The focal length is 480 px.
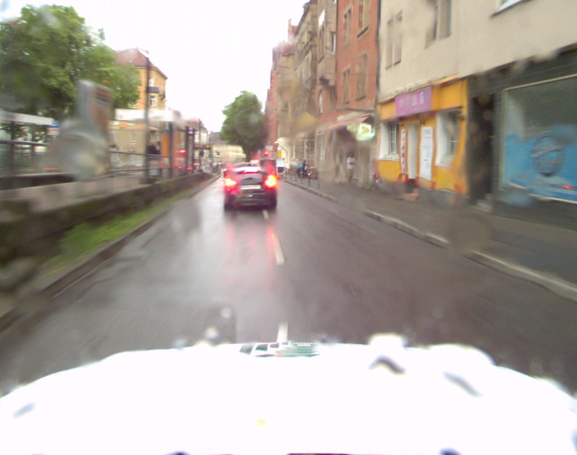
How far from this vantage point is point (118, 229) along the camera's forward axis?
32.7 ft

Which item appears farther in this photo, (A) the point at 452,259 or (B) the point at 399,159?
(B) the point at 399,159

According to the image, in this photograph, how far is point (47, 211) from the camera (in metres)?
6.68

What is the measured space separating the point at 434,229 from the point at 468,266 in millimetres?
2786

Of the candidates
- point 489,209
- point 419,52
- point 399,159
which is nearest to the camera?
point 489,209

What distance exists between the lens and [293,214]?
1487 centimetres

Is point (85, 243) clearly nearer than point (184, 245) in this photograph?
Yes

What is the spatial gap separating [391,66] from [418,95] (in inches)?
203

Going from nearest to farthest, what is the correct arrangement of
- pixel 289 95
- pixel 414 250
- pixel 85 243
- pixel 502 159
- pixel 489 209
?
1. pixel 85 243
2. pixel 414 250
3. pixel 502 159
4. pixel 489 209
5. pixel 289 95

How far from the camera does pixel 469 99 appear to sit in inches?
505

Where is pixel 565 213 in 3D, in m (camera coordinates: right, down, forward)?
(5.21, -0.29, 9.32)

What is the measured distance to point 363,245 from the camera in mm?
9295

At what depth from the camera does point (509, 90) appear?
10981mm

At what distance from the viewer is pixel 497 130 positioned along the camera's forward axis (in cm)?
1160

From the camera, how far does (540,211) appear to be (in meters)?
10.1

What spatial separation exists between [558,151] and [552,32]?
225cm

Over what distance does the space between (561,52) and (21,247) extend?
9691mm

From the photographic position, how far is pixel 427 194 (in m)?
15.8

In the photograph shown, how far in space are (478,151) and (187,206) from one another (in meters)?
9.93

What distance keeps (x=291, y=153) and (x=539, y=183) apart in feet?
157

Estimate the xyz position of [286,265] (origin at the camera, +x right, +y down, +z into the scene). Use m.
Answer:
(-0.05, 0.54, 7.61)

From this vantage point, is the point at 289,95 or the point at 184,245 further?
the point at 289,95

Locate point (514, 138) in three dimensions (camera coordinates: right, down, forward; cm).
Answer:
(510, -202, 1093)
